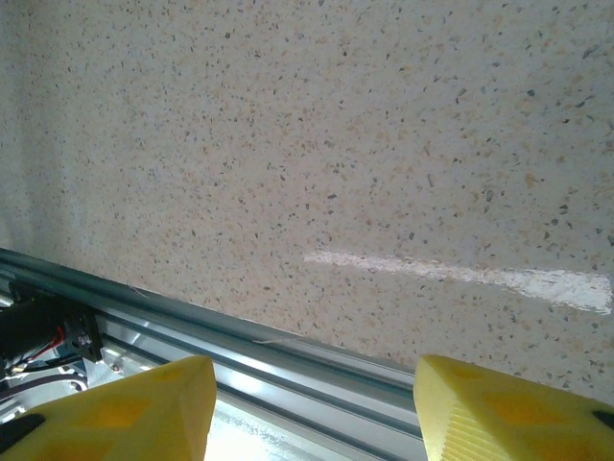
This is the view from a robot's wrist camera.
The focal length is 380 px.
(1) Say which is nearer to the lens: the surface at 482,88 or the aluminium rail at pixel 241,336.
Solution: the surface at 482,88
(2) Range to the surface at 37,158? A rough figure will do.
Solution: 38cm
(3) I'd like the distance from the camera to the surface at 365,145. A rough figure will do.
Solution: 19cm
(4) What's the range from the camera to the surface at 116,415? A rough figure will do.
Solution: 7cm
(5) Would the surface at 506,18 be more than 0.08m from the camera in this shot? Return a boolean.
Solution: true
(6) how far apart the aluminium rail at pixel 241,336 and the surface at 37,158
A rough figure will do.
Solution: 29cm
